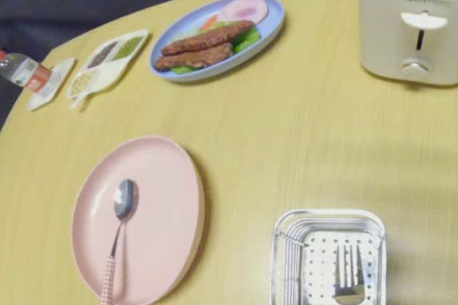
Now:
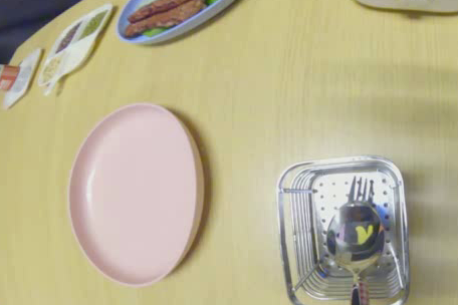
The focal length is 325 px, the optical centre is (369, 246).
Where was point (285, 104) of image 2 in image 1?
[290, 161]
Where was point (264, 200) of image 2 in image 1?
[259, 245]
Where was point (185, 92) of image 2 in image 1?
[201, 134]
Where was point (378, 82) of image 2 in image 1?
[375, 149]
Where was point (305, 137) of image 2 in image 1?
[304, 194]
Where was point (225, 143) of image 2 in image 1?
[230, 189]
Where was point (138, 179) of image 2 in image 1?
[143, 208]
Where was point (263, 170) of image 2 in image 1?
[261, 218]
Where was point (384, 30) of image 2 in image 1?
[387, 101]
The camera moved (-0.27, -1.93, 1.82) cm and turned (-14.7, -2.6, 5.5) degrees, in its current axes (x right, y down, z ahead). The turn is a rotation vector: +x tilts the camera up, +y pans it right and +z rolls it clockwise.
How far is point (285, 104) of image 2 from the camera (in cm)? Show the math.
Same point in image 1: (290, 161)
Lens distortion: too large to triangulate
Depth by eye ≈ 26.6 cm
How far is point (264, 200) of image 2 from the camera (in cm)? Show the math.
Same point in image 1: (259, 245)
Lens distortion: too large to triangulate
Depth by eye ≈ 28.0 cm
